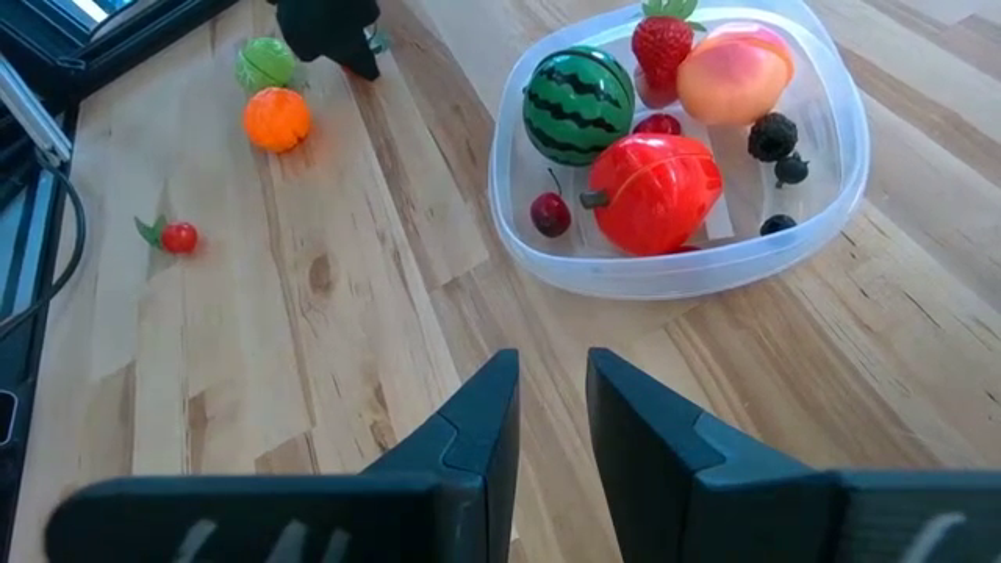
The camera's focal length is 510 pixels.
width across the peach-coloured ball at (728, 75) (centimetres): 5.2
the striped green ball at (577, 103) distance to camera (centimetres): 27.2
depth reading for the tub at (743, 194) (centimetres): 27.1
